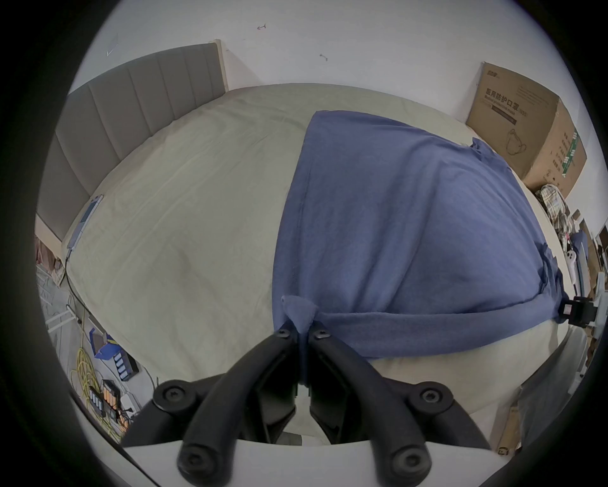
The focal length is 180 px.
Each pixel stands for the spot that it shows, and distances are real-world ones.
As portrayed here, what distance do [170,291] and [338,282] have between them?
144 mm

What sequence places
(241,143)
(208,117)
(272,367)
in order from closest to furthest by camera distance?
1. (272,367)
2. (241,143)
3. (208,117)

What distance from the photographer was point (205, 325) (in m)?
0.112

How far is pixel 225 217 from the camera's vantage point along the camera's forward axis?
169 millimetres

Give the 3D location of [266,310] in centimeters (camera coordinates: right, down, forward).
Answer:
(-2.7, 4.8, 12.1)

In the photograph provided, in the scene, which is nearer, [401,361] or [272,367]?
[272,367]

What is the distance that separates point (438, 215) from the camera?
17.0 cm

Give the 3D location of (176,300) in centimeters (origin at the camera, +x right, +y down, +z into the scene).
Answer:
(-10.7, 4.7, 12.1)

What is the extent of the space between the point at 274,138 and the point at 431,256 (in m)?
0.283

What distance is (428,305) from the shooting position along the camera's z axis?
0.397 feet

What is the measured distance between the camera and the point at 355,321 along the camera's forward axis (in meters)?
0.115

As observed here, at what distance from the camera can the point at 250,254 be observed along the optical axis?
14.6 cm

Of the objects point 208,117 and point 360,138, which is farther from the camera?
point 208,117

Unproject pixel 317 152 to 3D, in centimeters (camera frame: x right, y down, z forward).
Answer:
(1.9, -12.7, 22.9)

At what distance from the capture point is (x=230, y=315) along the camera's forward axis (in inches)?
4.64

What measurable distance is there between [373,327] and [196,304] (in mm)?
135

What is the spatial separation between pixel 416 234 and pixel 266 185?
0.555ft

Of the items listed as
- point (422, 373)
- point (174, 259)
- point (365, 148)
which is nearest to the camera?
point (422, 373)

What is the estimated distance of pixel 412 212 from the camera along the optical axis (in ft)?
0.560

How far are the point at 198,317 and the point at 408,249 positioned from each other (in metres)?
0.186

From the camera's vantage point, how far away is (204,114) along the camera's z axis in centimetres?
43.7

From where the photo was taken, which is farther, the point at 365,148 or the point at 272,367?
the point at 365,148
